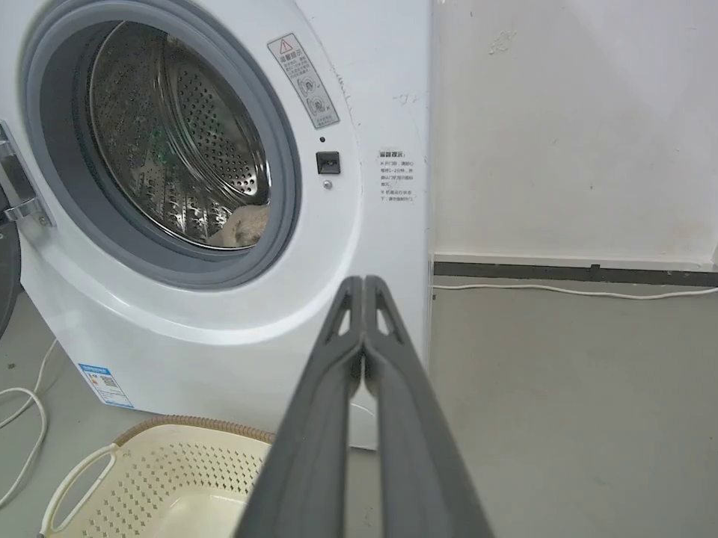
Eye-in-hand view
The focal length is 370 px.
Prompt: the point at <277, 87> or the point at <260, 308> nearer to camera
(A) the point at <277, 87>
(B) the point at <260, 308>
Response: A

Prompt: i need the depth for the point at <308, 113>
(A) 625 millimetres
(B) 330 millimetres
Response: B

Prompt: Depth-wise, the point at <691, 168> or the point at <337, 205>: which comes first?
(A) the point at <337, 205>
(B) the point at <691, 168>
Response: A

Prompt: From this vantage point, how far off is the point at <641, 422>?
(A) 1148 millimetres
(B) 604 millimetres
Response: B

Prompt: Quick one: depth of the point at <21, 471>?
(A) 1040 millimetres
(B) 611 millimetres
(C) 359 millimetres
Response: B

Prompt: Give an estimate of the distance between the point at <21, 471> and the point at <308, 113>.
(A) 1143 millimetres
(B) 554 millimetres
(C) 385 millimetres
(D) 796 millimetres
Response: D

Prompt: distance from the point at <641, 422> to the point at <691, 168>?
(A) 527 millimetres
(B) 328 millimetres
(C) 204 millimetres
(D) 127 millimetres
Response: A

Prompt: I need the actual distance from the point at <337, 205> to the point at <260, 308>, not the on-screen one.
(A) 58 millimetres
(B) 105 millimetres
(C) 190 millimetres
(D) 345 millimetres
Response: C

